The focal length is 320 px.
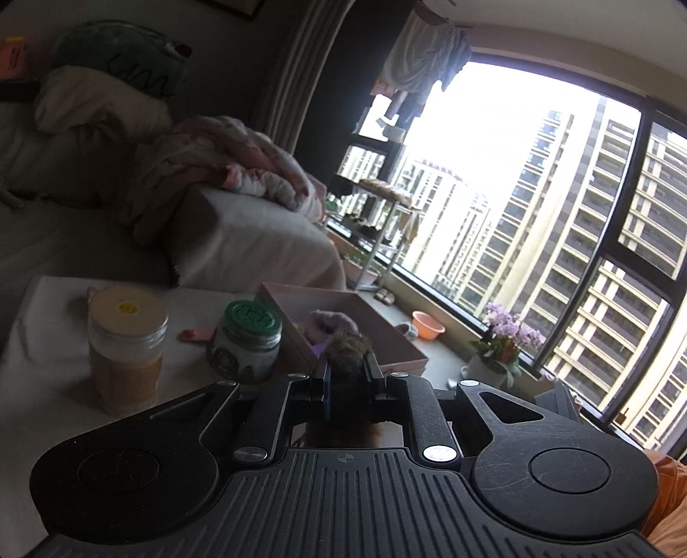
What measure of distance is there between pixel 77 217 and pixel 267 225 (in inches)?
23.20

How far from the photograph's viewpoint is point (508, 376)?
5.388 ft

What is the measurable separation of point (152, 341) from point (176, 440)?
0.196 m

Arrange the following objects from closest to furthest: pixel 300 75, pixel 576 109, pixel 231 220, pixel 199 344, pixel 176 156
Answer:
pixel 199 344 → pixel 231 220 → pixel 176 156 → pixel 300 75 → pixel 576 109

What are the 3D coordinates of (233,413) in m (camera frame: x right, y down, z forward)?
(-0.031, 0.036, 0.082)

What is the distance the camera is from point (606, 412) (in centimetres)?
147.0

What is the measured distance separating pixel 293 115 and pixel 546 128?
211.2cm

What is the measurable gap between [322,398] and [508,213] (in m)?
2.527

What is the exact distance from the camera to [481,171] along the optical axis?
7.672ft

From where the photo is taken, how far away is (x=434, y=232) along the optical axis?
8.581 ft

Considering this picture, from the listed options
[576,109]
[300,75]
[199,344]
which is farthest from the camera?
[576,109]

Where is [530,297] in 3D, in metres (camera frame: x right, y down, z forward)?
(1.364, 0.094, 2.064)

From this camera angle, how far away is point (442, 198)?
2.568m

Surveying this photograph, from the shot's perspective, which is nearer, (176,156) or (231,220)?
(231,220)

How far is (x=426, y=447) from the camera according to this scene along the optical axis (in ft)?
0.207

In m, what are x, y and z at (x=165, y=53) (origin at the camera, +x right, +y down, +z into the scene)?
(-0.530, -0.686, 0.660)

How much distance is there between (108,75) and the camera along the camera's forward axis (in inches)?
22.26

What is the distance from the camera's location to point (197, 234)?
48.3cm

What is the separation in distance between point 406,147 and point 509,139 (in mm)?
984

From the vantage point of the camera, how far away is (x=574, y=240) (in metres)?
1.822

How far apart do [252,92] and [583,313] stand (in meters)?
2.298

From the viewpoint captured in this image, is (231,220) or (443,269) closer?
(231,220)

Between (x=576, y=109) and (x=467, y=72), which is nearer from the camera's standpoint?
(x=576, y=109)
